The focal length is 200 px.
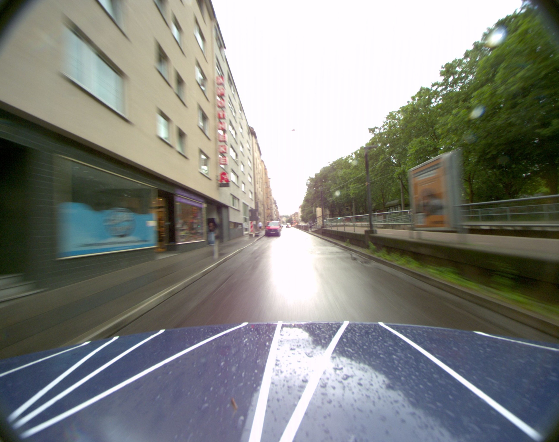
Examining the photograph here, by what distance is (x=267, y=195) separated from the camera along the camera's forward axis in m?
60.7

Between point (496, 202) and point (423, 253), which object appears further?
point (496, 202)

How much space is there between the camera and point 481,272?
3.73 meters

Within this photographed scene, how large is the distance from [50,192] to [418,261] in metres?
9.10

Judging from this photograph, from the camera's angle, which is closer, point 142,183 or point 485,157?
point 142,183

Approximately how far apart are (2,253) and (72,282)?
48.5 inches

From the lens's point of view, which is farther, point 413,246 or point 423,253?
point 413,246

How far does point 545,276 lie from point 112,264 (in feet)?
30.7

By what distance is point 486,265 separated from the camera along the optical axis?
3914 millimetres

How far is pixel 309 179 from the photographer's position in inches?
2993

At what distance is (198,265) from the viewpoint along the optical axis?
7.36 meters

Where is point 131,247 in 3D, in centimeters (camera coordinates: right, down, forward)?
(-490, 80, 645)

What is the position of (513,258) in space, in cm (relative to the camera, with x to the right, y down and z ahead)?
(510, 78, 430)

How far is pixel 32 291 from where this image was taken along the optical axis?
3882mm

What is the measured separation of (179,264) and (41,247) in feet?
12.4

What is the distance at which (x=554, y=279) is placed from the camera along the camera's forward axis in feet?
9.43

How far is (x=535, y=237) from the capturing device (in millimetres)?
10244

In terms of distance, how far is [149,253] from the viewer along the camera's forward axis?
23.8ft

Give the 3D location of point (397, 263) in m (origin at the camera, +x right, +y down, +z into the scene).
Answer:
(4.00, 1.36, 6.72)

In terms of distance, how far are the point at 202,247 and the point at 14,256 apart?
8.17 meters

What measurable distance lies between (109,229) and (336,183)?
205ft

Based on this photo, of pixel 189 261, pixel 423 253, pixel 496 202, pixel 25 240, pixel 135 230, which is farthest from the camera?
pixel 496 202

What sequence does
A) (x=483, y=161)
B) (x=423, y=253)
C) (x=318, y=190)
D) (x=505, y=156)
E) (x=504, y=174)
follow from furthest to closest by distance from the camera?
(x=318, y=190) → (x=504, y=174) → (x=483, y=161) → (x=505, y=156) → (x=423, y=253)
